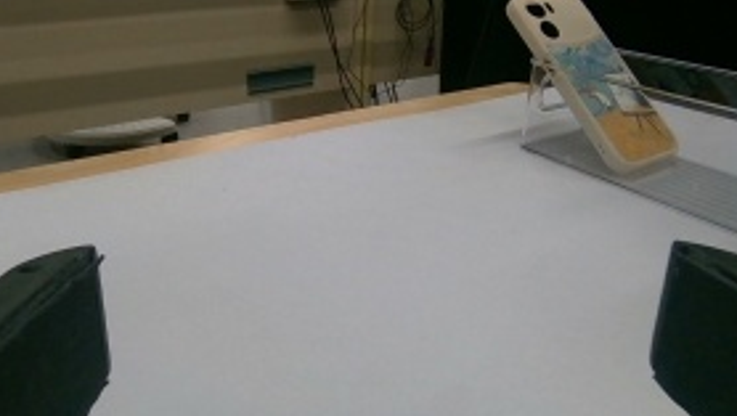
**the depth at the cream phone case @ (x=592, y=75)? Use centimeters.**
46.7 cm.

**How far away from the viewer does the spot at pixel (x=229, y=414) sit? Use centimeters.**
21.5 cm.

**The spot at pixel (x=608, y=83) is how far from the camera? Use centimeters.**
47.1 cm.

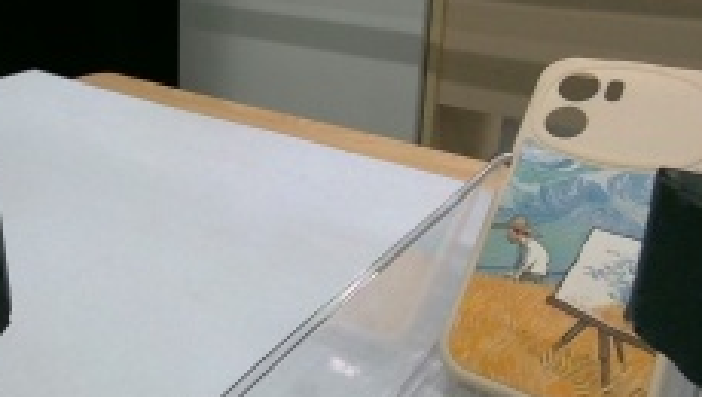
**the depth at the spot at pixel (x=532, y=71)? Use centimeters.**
149.9 cm.

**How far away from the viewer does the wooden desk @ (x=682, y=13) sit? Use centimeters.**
131.2 cm.

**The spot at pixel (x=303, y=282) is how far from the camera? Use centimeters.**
35.5 cm.

